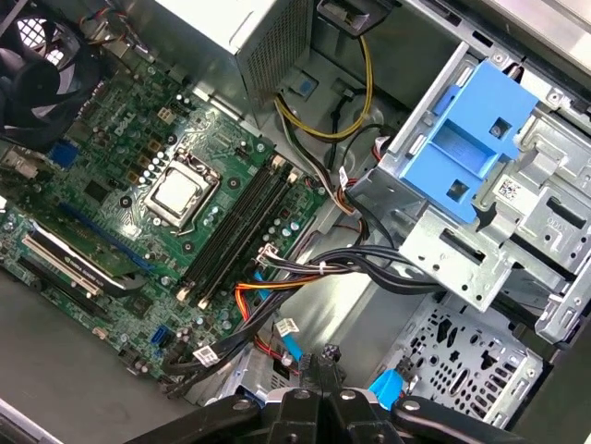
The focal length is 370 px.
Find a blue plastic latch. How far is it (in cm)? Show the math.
Location: (483, 115)
Opposite edges: (429, 199), (511, 79)
Size in the image = sqrt((511 - 429)^2 + (199 - 79)^2) = 145 px
Actual size ≈ 8.1 cm
Distance = focal length * actual size / size in the image = 370 * 8.1 / 145 = 20.7 cm
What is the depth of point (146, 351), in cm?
34.5
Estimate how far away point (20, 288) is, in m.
0.34
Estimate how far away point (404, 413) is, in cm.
9.7
